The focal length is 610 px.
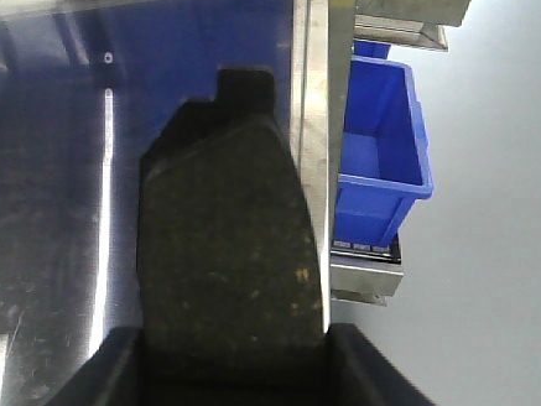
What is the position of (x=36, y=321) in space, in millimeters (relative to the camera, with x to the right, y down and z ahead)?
(-142, 72, 365)

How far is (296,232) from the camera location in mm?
109

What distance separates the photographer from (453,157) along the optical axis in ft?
5.350

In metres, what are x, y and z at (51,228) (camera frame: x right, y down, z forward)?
(-0.151, 0.017, 0.414)

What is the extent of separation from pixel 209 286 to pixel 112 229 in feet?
1.053

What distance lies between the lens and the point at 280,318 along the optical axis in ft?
0.356

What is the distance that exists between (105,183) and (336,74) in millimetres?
335

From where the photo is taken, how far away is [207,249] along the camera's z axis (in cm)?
10.8

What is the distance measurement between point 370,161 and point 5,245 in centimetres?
99.1

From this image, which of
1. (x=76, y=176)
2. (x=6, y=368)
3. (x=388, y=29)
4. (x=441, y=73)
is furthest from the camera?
(x=441, y=73)

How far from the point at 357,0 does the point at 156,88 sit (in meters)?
0.244

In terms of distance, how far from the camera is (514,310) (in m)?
1.345

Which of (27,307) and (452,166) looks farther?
(452,166)

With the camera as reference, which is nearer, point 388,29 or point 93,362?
point 93,362

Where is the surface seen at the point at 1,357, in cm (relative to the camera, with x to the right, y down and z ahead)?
(-15.7, 9.0, 34.9)

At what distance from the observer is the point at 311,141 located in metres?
0.477

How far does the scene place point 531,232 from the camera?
4.890ft

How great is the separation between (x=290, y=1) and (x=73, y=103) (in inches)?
9.45

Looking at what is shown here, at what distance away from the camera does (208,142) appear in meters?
0.108

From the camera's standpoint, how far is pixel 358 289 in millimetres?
1167

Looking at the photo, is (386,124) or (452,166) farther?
(452,166)

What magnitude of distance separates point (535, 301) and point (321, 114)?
1.055 m

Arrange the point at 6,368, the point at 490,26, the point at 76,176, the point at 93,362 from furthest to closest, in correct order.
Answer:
the point at 490,26 → the point at 76,176 → the point at 6,368 → the point at 93,362
